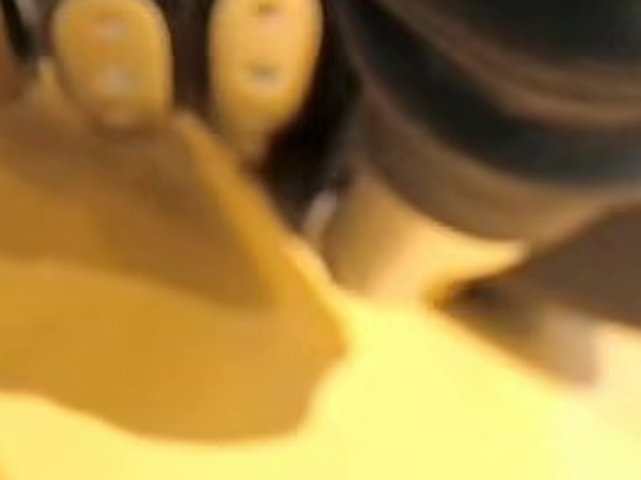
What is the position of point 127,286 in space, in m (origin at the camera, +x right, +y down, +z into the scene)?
(-0.025, 0.006, 0.094)

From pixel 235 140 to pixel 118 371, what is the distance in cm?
3.2

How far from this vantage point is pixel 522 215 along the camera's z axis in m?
0.076

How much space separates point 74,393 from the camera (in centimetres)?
8.1

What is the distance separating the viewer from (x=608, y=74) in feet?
0.195

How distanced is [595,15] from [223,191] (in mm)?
65

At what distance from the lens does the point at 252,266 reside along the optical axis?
0.357 feet

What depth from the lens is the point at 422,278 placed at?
0.090 m

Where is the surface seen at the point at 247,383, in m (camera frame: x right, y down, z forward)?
(-0.010, 0.019, 0.098)

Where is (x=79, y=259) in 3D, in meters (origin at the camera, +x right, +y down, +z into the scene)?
(-0.031, 0.003, 0.092)

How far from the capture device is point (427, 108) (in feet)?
0.223

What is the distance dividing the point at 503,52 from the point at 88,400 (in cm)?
5.6

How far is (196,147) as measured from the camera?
0.114m

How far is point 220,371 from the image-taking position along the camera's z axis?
0.314 ft

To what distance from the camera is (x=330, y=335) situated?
114 millimetres
